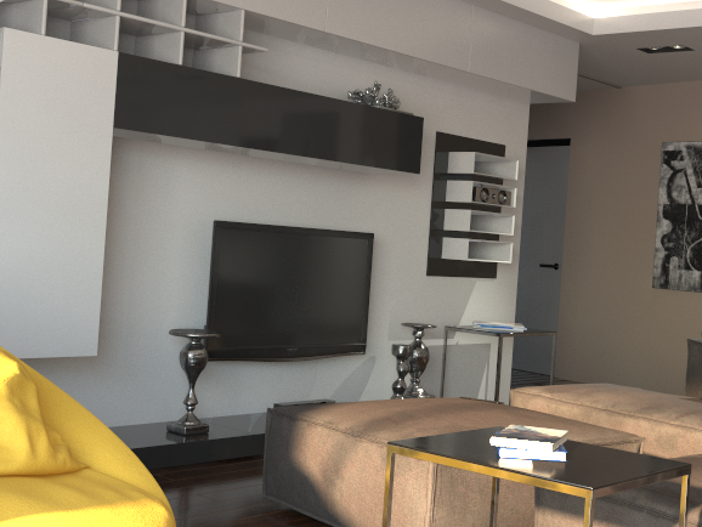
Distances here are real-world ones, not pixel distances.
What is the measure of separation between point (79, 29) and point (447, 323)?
3.02 m

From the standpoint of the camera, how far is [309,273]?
19.1 feet

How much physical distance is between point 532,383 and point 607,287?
101 cm

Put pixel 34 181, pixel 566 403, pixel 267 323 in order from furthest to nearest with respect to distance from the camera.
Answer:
pixel 267 323 → pixel 566 403 → pixel 34 181

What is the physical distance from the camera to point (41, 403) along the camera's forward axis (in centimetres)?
306

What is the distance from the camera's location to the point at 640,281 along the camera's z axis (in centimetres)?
842

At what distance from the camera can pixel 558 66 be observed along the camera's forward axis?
6.87m

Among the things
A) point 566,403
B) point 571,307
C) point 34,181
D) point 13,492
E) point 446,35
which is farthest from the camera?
point 571,307

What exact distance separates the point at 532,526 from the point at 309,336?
2.39 meters

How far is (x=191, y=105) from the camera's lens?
4927mm

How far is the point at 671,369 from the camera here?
320 inches

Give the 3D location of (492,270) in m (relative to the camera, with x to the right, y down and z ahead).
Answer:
(0.95, 0.05, 7.12)

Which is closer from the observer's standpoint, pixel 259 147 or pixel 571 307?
pixel 259 147

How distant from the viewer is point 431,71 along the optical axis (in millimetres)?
6329

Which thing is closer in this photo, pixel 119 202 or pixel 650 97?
pixel 119 202

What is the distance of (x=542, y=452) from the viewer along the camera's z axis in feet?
8.20

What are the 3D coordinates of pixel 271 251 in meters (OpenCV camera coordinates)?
(-0.40, -0.06, 5.62)

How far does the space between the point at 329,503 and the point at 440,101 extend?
3.43 meters

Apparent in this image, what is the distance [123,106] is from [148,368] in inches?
52.3

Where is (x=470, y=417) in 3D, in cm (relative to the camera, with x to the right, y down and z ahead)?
(44, 57, 391)

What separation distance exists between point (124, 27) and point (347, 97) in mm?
1504

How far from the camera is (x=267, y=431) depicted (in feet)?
13.9

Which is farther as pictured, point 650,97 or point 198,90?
point 650,97
